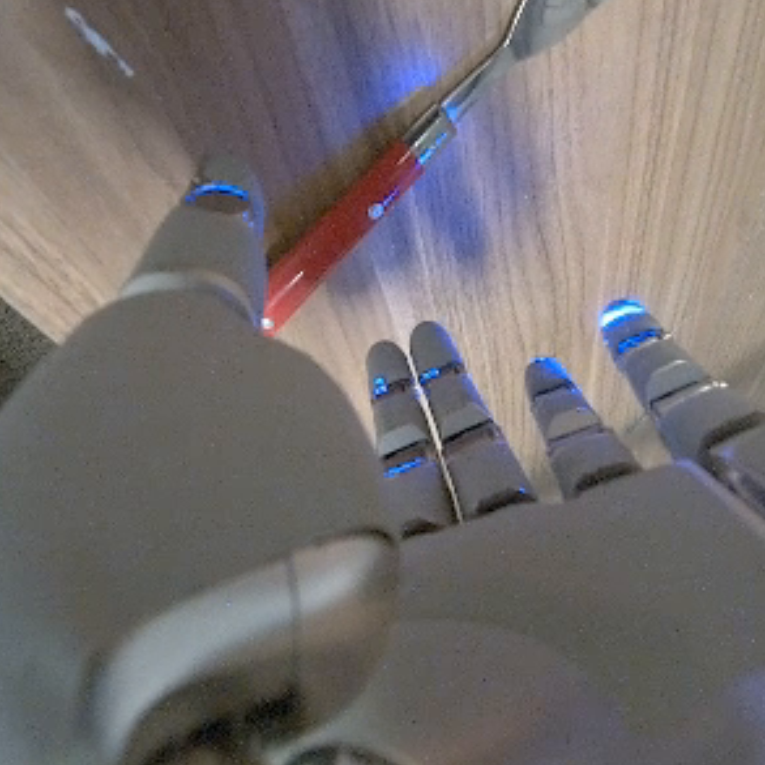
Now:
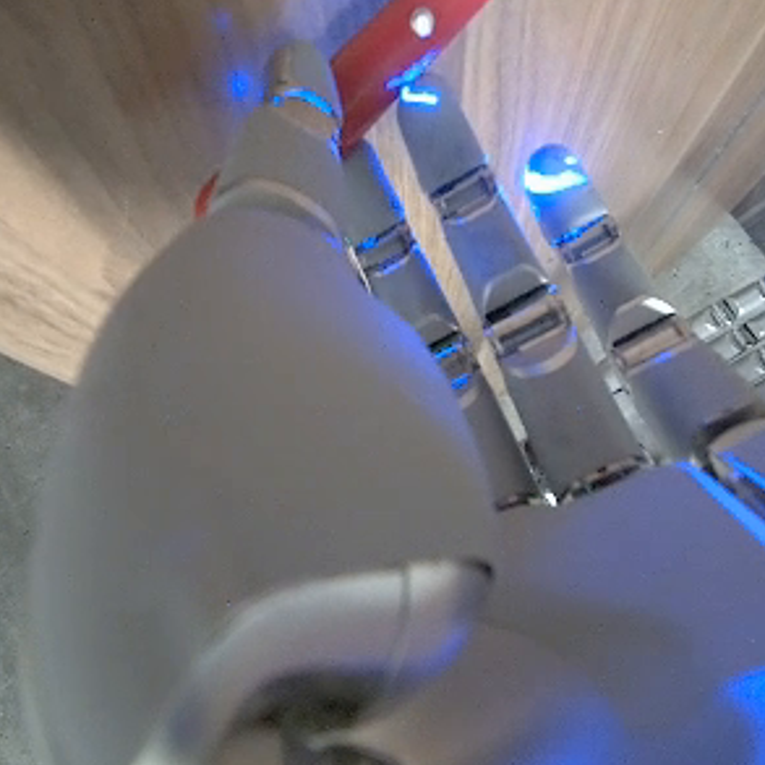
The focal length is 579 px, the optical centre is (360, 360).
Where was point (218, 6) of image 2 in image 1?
[295, 178]
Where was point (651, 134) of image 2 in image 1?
[739, 298]
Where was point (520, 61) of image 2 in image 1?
[561, 224]
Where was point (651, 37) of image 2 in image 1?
[705, 210]
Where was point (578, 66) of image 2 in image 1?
[625, 231]
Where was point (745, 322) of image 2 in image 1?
out of view
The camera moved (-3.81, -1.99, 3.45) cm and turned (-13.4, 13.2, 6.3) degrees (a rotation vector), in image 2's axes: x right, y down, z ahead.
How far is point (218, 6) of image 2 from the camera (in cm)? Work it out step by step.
Match in image 1: (295, 178)
Lens distortion: small, but non-square pixels can throw off triangulation
Estimated depth: about 12.1 cm
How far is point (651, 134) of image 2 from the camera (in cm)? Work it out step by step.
Match in image 1: (739, 298)
Lens distortion: small, but non-square pixels can throw off triangulation
Estimated depth: about 36.6 cm
